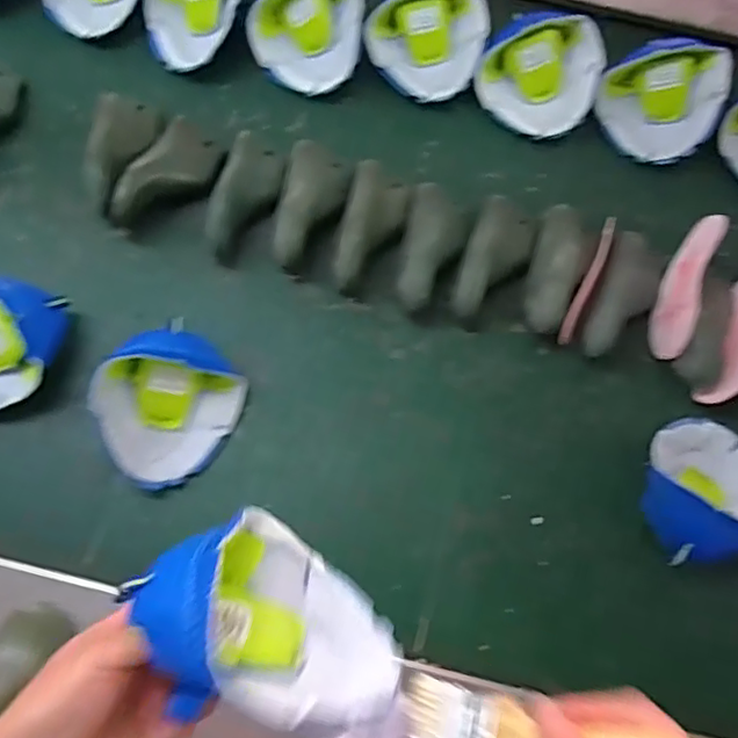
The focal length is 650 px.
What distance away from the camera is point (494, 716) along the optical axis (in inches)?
12.46

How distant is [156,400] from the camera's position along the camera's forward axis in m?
0.611

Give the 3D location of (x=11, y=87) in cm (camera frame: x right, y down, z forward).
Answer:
(-40.0, -31.5, 73.5)

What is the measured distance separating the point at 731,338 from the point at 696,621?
281 millimetres

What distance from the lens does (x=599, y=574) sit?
623 millimetres

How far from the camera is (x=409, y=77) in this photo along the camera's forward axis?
0.757m

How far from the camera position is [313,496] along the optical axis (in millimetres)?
632

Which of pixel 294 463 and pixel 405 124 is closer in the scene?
pixel 294 463

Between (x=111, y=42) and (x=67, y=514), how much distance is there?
0.565 meters

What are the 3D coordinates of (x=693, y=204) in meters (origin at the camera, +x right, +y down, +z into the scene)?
(0.371, -0.188, 0.751)

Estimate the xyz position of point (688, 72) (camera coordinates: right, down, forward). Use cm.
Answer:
(36.2, -33.6, 74.4)

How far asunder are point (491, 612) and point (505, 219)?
397 millimetres

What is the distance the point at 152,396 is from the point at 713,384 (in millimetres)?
552

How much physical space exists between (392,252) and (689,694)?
51.1 cm

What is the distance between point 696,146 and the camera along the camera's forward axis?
29.02 inches

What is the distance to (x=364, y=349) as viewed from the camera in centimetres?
68.1

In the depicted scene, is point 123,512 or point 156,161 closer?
point 123,512

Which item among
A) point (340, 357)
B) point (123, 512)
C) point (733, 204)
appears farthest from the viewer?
point (733, 204)

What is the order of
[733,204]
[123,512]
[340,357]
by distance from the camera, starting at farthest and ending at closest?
[733,204]
[340,357]
[123,512]

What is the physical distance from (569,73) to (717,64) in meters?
0.156

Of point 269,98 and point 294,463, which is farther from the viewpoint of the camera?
point 269,98

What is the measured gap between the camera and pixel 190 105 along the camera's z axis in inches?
29.32

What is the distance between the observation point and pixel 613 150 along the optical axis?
2.508ft
